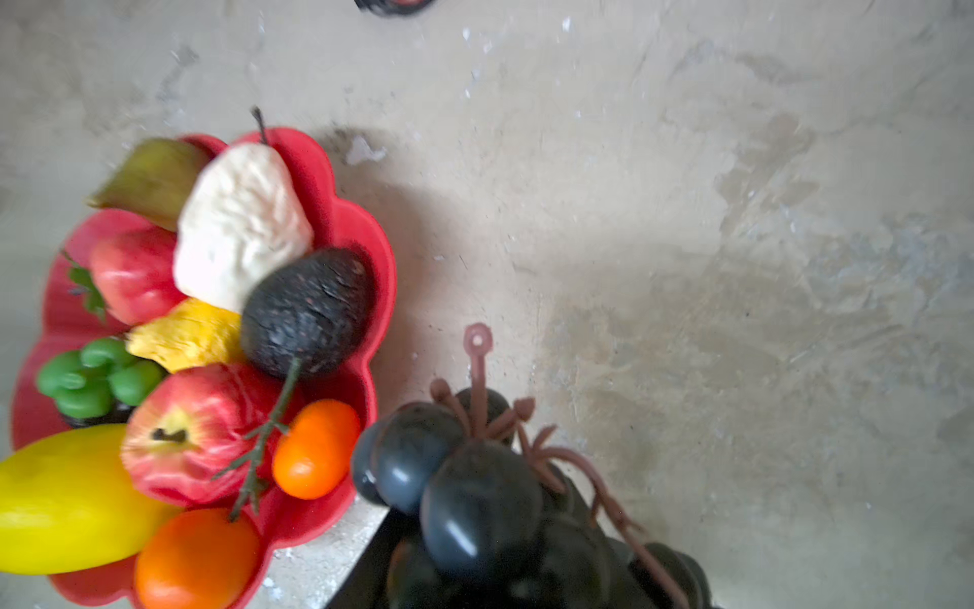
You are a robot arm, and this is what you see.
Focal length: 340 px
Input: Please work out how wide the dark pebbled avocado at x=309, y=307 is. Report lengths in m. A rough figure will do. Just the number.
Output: 0.07
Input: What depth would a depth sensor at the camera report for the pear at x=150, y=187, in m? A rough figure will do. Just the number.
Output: 0.19
